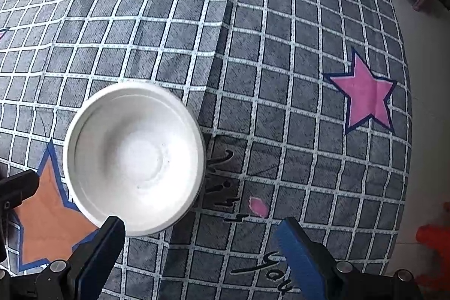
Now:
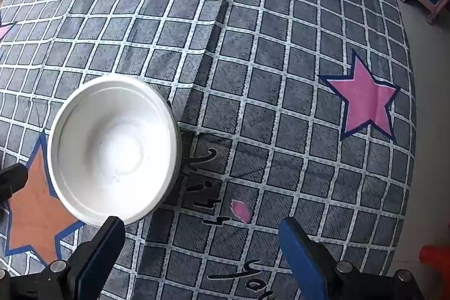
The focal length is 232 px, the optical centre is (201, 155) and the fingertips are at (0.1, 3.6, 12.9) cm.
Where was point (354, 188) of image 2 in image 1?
[359, 178]
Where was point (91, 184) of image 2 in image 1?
[111, 192]
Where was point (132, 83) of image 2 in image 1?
[150, 89]
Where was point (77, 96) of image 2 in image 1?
[92, 104]
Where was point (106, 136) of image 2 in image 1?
[123, 143]
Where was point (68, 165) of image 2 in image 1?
[85, 174]
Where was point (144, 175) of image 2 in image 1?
[165, 180]
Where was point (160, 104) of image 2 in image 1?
[182, 109]
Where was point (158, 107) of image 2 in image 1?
[180, 113]
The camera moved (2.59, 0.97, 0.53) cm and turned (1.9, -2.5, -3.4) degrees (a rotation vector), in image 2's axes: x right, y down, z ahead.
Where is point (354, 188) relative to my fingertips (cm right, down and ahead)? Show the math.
In image 1: (359, 178)
Lens distortion: too large to triangulate
Estimated depth ~ 20.6 cm
Right of the camera ~ 16.3 cm
Down from the camera ~ 3.5 cm
From the fingertips = (right, down, depth) - fingertips = (16.3, 3.5, 20.6) - (0.1, 3.6, 12.9) = (16.2, -0.1, 7.7) cm
Between the fingers? no
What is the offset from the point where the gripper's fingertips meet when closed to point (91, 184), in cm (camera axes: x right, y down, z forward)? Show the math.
In image 1: (111, 192)
Lens distortion: too large to triangulate
Estimated depth ~ 19.3 cm
Right of the camera ~ -9.9 cm
Down from the camera ~ 2.6 cm
From the fingertips = (right, down, depth) - fingertips = (-9.9, 2.6, 19.3) - (0.1, 3.6, 12.9) = (-10.0, -1.0, 6.4) cm
Between the fingers? no
